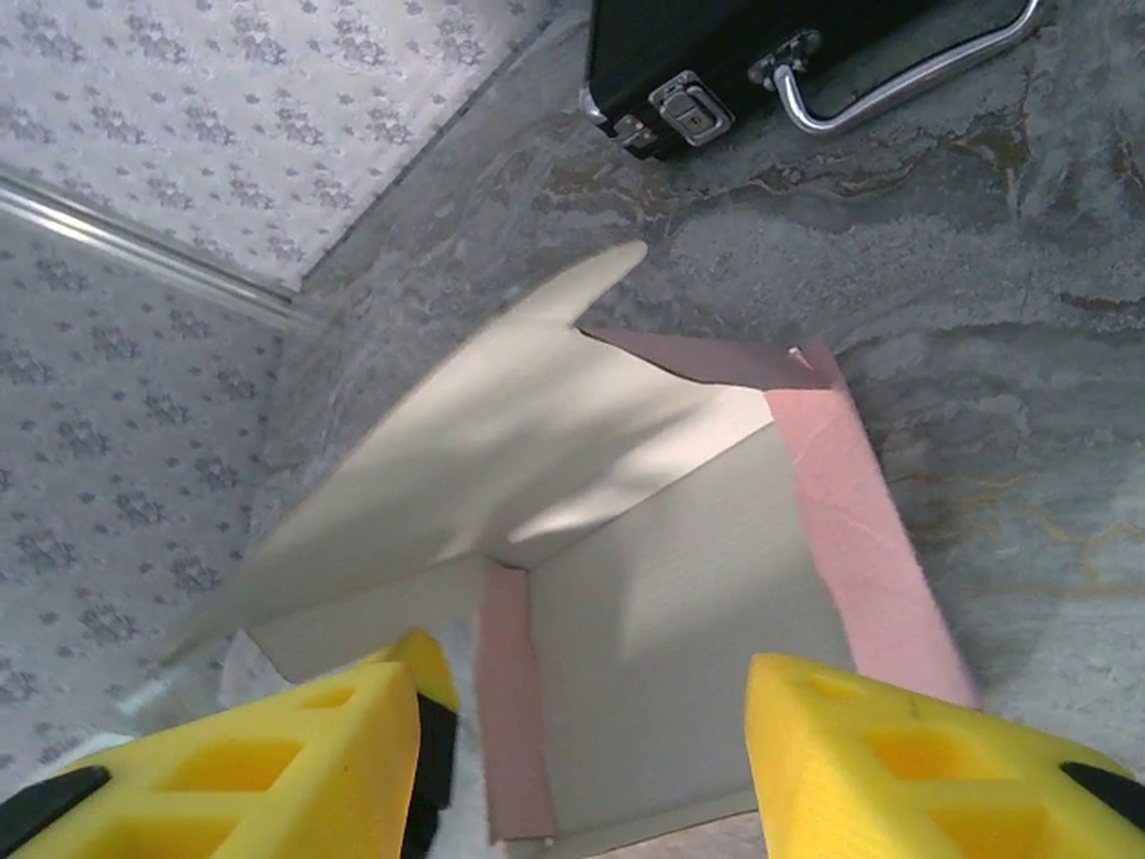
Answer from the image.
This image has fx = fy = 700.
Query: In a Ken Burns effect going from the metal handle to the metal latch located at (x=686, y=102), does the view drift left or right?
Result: left
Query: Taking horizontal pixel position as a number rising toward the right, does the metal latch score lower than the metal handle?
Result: yes
